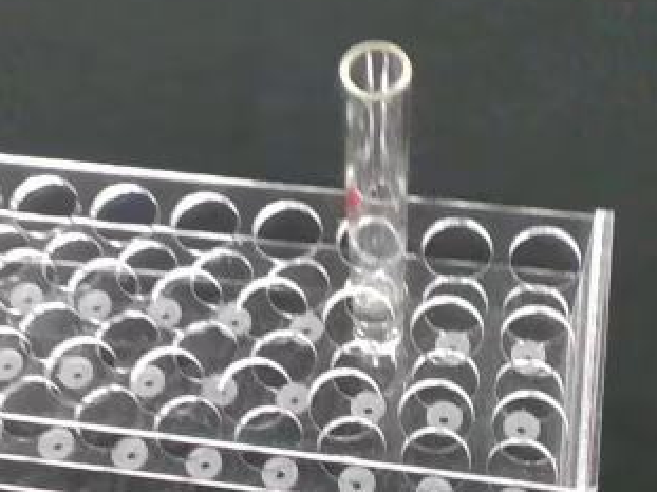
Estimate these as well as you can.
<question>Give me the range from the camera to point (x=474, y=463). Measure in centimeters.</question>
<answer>Depth: 40cm.</answer>
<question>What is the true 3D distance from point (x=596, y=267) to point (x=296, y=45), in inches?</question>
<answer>They're about 7in apart.</answer>
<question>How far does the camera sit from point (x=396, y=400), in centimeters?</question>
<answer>It's 41cm away.</answer>
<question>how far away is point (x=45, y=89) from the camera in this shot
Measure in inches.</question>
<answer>I'd estimate 19in.</answer>
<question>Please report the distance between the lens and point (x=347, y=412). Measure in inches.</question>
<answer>It's 16in away.</answer>
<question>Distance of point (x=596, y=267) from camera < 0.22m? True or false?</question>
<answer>false</answer>
